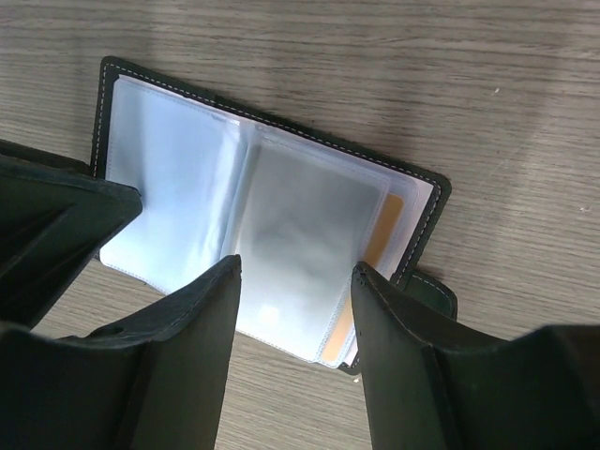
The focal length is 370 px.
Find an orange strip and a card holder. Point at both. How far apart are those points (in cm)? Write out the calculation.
Orange strip: at (392, 206), depth ~ 14.3 cm
Card holder: at (232, 178), depth ~ 15.6 cm
Difference across the image ~ 6.6 cm
Depth difference = 15.6 - 14.3 = 1.3 cm
Distance = sqrt(difference across the image**2 + depth difference**2) = sqrt(6.6**2 + 1.3**2) = 6.7 cm
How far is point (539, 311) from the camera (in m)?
0.146
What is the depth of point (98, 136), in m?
0.171
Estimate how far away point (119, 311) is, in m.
0.213
